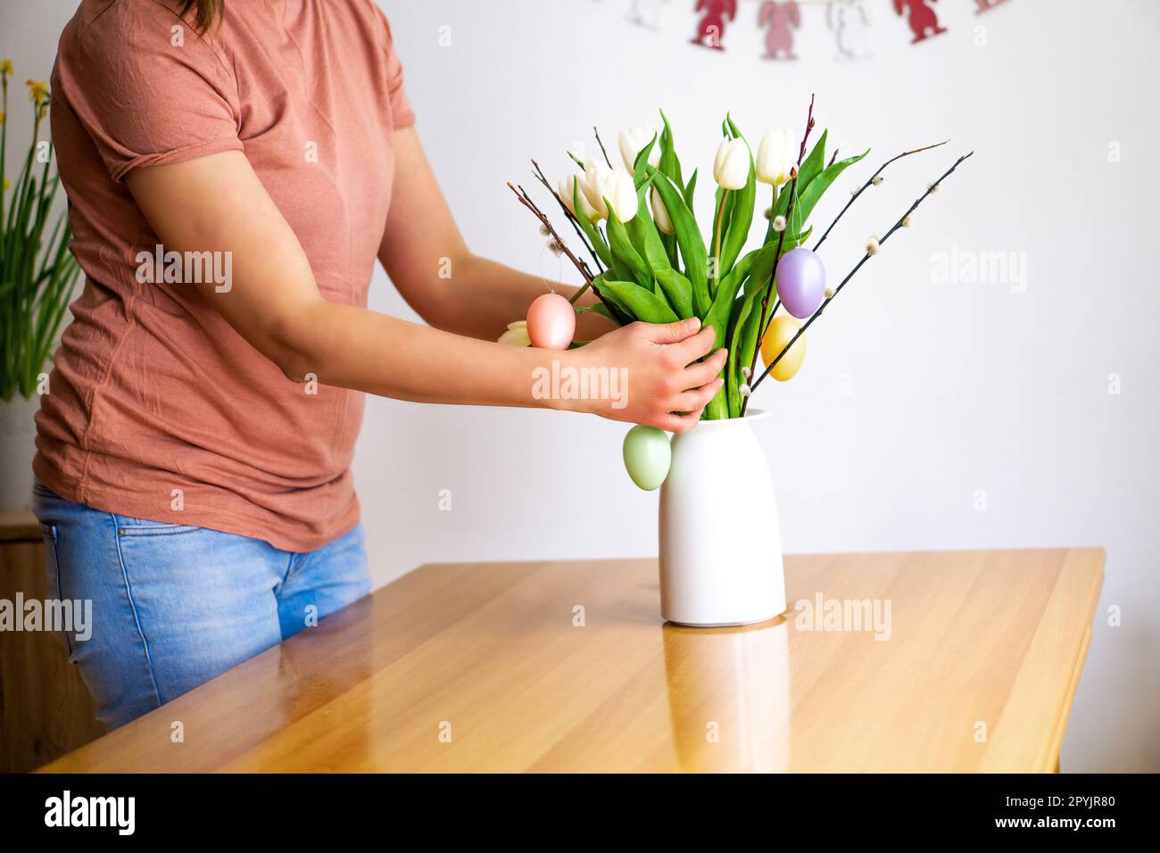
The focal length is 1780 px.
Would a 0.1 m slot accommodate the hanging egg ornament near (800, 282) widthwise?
Yes
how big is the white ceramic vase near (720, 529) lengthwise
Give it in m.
0.21 m
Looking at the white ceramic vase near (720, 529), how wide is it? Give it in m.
0.12 m
